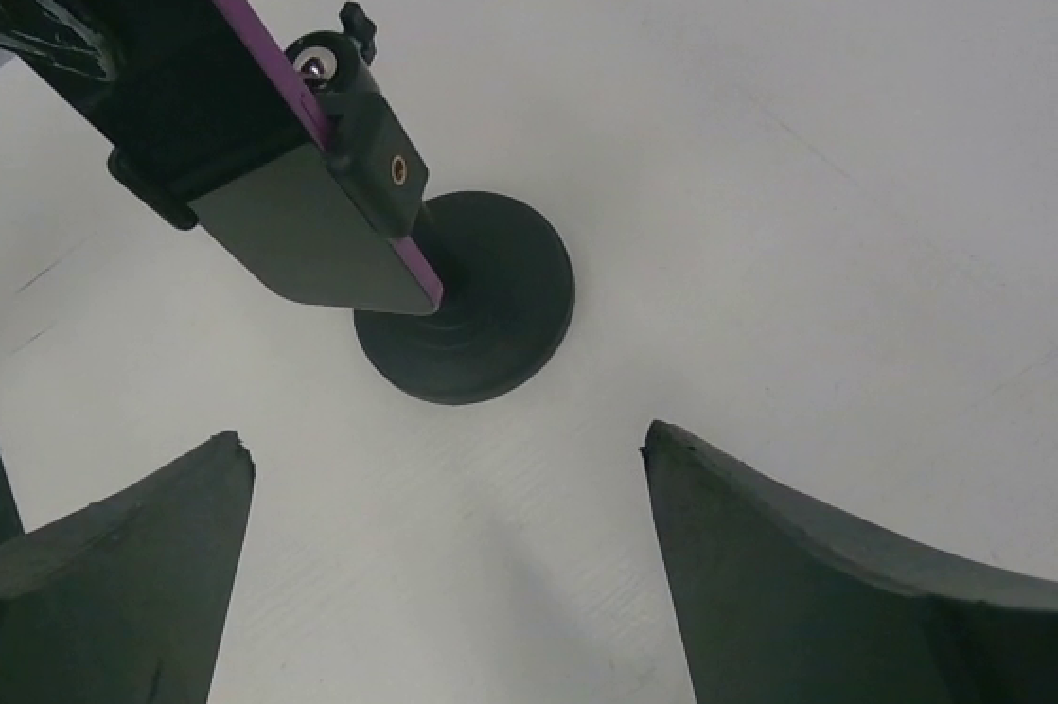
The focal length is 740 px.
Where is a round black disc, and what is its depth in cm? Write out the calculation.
Pixel: (500, 322)
Endpoints: (414, 395), (533, 211)
Apparent size = sqrt((533 - 414)**2 + (395 - 211)**2) = 219 px
Real size ~ 11.0 cm
Distance from the camera = focal length * real size / apparent size = 740 * 11.0 / 219 = 37.2 cm
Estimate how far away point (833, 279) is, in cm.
32.7
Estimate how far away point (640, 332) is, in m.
0.343
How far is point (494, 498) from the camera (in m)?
0.334
